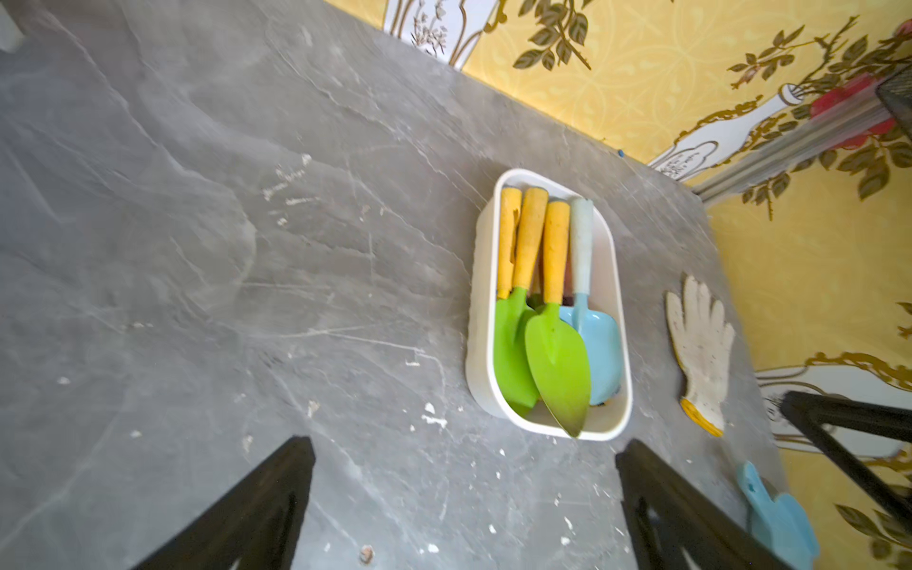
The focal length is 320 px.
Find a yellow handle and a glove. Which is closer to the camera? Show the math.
Yellow handle: pixel (511, 196), depth: about 32.5 cm
Glove: pixel (701, 331), depth: about 49.9 cm
Compare the depths: 32.5 < 49.9
Closer: yellow handle
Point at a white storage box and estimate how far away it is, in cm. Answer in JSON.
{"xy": [606, 420], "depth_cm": 29.5}
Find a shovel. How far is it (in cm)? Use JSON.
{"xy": [596, 327], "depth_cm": 33.0}
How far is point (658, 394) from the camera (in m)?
0.419
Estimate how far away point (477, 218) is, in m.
0.371
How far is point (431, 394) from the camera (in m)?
0.286
